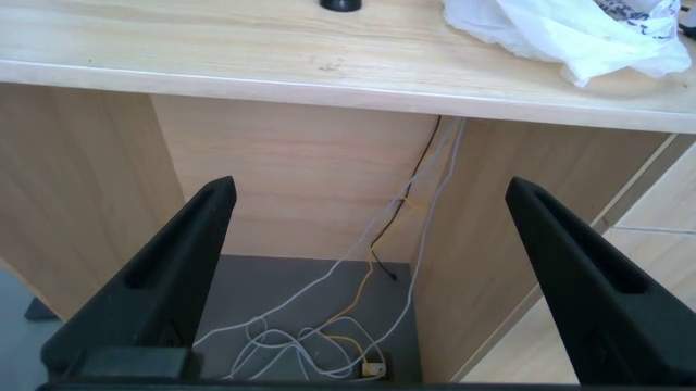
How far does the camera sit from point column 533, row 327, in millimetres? 602 mm
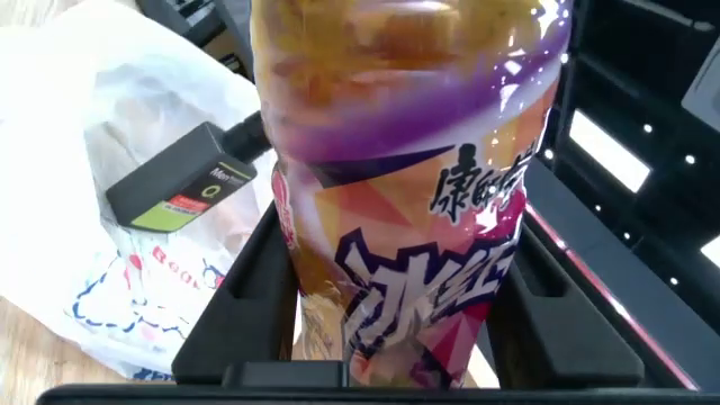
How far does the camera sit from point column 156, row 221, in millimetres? 298 mm
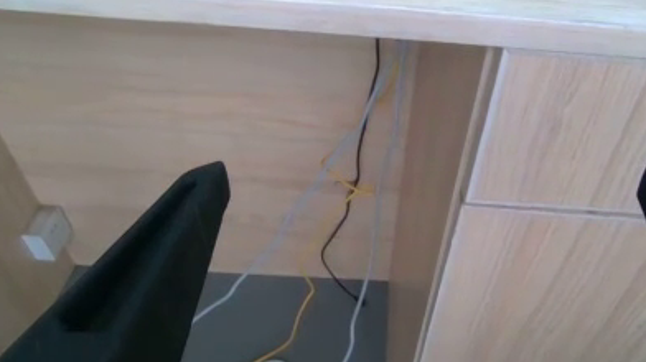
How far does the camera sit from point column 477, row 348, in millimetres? 535 mm
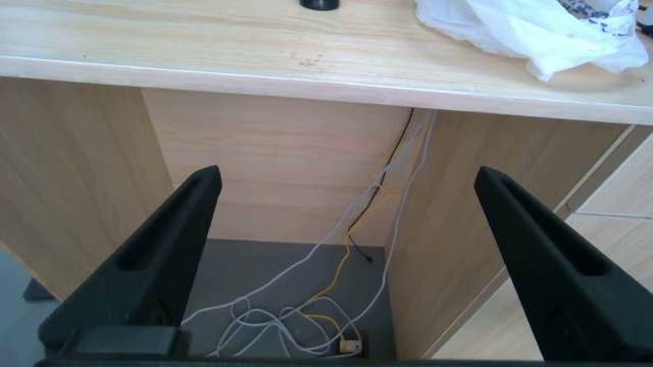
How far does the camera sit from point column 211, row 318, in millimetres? 1085 mm
